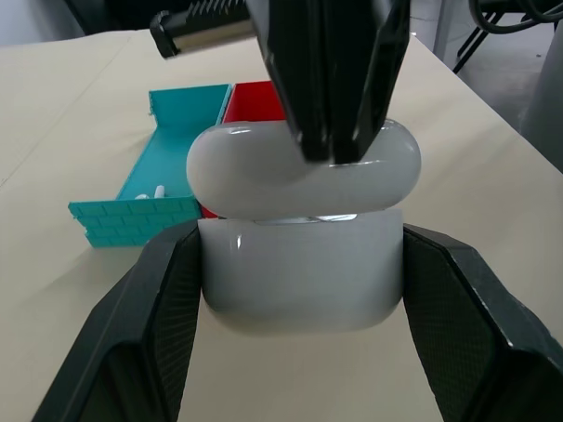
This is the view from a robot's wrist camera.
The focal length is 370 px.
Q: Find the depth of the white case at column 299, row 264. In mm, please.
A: 82 mm.
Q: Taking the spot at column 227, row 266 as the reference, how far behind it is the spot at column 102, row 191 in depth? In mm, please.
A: 216 mm.
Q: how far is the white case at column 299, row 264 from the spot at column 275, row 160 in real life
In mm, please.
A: 24 mm.
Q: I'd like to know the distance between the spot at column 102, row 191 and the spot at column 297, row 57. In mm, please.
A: 281 mm.
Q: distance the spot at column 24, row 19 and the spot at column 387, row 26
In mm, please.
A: 1124 mm.
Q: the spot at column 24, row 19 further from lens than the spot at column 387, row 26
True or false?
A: True.
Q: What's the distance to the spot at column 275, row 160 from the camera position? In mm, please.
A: 77 mm.
